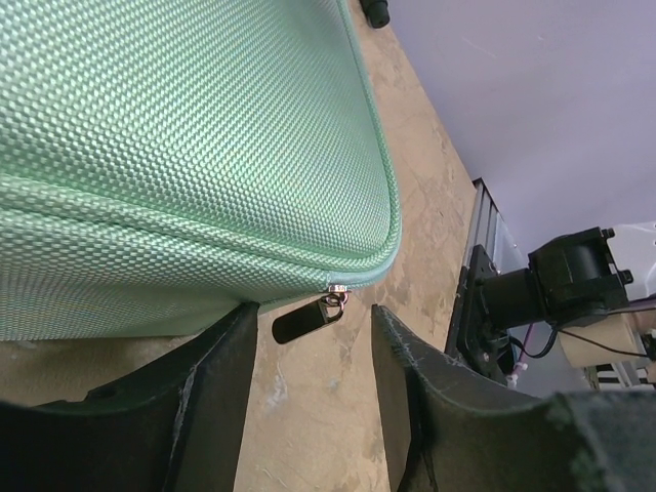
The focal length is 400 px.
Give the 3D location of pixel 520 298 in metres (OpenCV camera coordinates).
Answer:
(0.204, 0.054, 0.437)

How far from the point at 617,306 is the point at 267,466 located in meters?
0.371

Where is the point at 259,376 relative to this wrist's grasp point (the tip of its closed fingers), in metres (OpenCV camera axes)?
(-0.031, 0.042, 0.059)

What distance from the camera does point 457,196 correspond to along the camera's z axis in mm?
583

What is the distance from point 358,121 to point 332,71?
2.2 centimetres

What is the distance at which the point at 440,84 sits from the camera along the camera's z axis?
0.634 m

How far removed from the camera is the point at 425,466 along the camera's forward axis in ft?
0.209

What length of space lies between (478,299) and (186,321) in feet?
1.252

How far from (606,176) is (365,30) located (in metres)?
0.450

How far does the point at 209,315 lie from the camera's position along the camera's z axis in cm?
14.5

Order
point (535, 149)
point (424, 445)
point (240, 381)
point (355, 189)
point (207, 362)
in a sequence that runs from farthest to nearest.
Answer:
point (535, 149), point (355, 189), point (240, 381), point (207, 362), point (424, 445)

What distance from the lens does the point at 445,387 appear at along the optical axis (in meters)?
0.076

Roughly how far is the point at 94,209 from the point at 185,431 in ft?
0.151

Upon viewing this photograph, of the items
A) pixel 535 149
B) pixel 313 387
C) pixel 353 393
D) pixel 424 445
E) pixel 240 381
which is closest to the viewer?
pixel 424 445

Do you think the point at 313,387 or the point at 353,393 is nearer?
the point at 313,387

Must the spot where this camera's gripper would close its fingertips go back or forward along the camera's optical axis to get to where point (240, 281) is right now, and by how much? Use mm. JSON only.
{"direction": "back", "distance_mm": 39}

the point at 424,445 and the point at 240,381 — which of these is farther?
the point at 240,381

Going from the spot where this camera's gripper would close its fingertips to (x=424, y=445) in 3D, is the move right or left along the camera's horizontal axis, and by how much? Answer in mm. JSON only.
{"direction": "right", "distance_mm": 23}

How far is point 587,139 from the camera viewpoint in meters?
0.616

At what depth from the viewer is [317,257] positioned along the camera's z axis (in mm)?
119

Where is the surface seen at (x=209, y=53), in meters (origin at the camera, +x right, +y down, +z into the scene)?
(-0.034, -0.052, 0.106)

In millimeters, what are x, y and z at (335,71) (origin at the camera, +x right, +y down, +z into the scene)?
(0, -72, 160)

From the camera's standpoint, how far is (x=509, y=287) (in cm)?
44.7

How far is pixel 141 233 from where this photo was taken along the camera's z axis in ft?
0.283

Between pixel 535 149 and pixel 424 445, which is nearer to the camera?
pixel 424 445

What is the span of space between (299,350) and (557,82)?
1.911 feet

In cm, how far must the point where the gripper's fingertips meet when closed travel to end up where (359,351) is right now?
14.2
